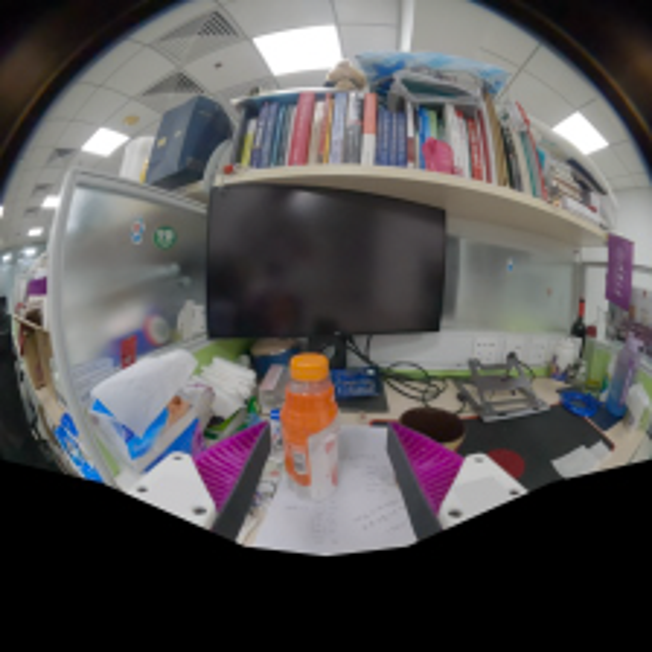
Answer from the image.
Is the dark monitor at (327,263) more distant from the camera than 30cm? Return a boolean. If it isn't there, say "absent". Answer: True
